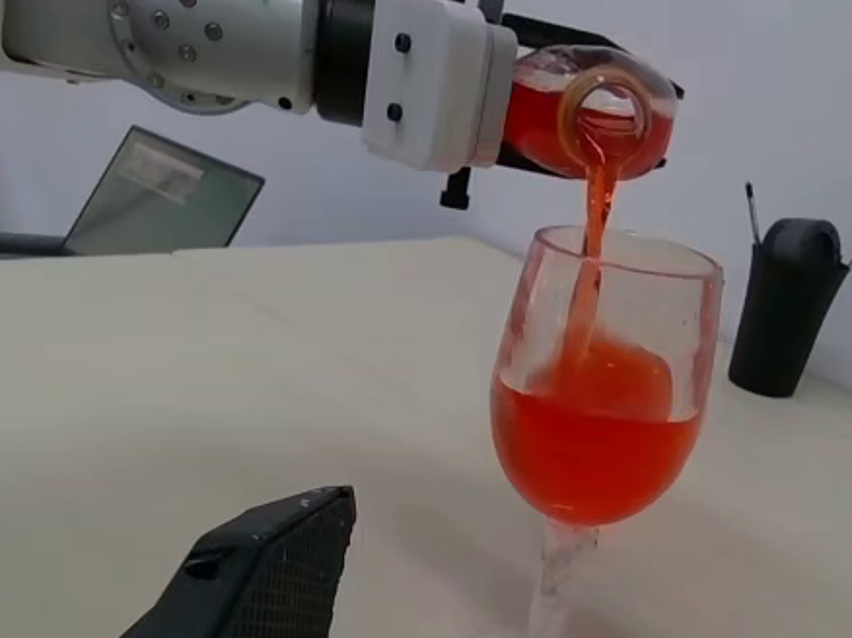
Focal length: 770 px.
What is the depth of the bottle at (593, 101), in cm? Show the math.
Actual size ≈ 4.4 cm
Edge pixels: (579, 178), (603, 48)
Size in the image = √((603 - 579)² + (178 - 48)²) = 132 px
Distance from the camera = focal length · actual size / size in the image = 770 · 4.4 / 132 = 25.7 cm
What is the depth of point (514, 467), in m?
0.249
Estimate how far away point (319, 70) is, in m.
0.275
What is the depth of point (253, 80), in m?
0.273
